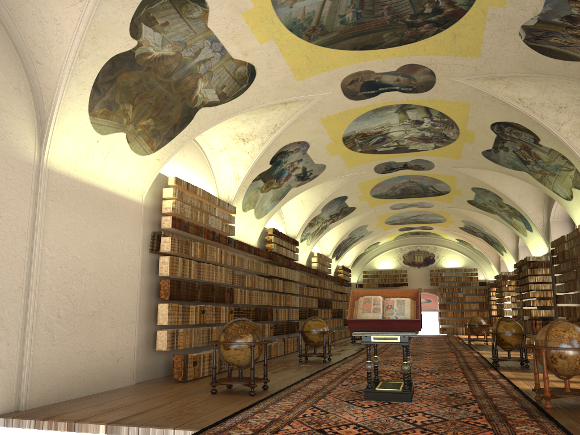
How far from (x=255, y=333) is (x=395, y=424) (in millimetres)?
3686

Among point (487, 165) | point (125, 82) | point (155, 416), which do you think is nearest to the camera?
point (155, 416)

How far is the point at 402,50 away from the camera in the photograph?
11541 millimetres

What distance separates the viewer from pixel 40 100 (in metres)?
8.67

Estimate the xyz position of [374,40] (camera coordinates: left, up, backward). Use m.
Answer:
(-1.88, 4.15, -11.13)

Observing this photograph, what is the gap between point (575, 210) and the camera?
15.8m

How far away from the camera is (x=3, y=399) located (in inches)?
306

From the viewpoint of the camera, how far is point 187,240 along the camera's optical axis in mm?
12471

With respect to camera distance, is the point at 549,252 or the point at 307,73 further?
the point at 549,252

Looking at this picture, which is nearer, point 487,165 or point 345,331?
point 487,165

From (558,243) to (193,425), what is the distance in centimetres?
1298

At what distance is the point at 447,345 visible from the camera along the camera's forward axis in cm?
2378

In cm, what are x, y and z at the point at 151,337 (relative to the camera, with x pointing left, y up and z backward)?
(328, -262, -1191)

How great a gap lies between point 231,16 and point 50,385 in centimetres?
738

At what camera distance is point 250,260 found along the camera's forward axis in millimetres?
16802

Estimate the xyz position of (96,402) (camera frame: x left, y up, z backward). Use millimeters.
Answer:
(3382, -3048, -8754)

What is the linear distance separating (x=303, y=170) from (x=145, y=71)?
9.24m

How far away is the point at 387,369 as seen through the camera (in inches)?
542

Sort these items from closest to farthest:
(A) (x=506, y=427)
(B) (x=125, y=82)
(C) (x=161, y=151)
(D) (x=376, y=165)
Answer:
(A) (x=506, y=427)
(B) (x=125, y=82)
(C) (x=161, y=151)
(D) (x=376, y=165)

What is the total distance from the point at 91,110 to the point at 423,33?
6990 millimetres

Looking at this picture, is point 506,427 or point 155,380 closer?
point 506,427

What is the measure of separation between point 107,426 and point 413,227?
30452 millimetres

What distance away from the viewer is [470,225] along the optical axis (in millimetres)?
29954
